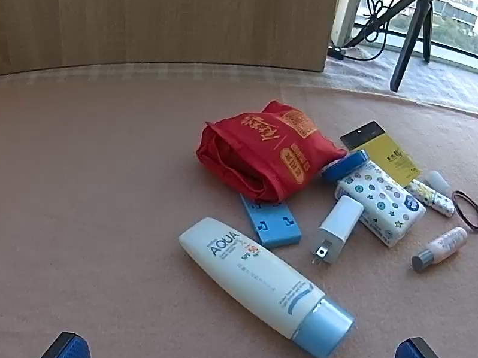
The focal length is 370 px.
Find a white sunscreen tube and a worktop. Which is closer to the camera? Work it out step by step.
White sunscreen tube: at (259, 281), depth ≈ 25.8 cm
Worktop: at (61, 239), depth ≈ 29.0 cm
Depths: 25.8 < 29.0
Closer to the camera: white sunscreen tube
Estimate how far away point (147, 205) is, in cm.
32.2
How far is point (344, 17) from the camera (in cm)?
52.3
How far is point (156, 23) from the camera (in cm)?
43.3
